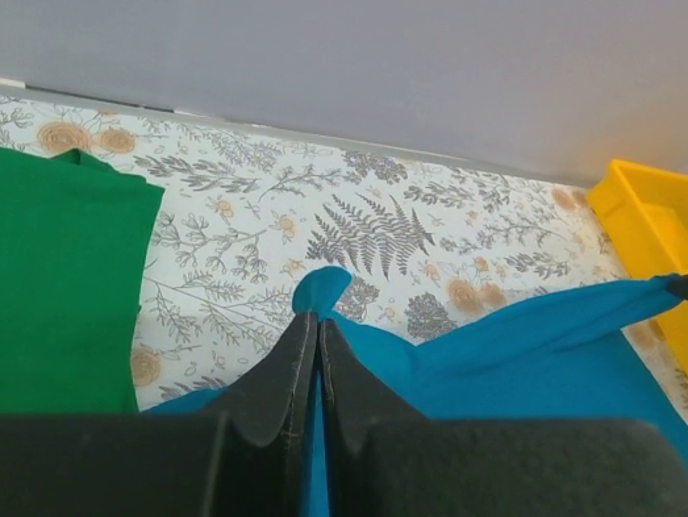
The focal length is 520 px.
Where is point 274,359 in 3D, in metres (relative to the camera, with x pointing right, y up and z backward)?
(-0.014, -0.021, -0.105)

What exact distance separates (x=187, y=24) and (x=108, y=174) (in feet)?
0.496

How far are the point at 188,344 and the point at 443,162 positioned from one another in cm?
41.1

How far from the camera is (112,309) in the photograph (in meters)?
0.333

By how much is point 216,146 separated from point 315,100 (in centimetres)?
12.5

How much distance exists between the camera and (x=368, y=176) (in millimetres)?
554

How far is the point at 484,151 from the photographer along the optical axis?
2.259ft

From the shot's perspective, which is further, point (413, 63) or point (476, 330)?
point (413, 63)

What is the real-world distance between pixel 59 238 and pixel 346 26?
30.9cm

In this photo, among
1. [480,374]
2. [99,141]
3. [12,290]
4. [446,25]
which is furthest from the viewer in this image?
[446,25]

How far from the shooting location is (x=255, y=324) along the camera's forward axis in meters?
0.395

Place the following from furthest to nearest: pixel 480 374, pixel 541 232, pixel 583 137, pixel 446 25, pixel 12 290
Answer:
pixel 583 137 → pixel 541 232 → pixel 446 25 → pixel 480 374 → pixel 12 290

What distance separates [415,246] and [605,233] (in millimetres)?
345

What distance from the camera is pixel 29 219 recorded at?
335 millimetres

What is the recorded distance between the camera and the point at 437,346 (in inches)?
17.49

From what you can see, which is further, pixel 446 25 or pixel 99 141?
pixel 446 25

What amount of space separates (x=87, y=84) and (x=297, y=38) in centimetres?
19.5

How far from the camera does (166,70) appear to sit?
46.3cm

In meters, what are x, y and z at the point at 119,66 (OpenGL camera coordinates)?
(-0.199, 0.170, -0.447)

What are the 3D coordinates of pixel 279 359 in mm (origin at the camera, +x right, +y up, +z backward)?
(-13, -21, -105)

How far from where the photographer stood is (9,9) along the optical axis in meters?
0.380

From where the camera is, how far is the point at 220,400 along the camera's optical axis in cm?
8.5
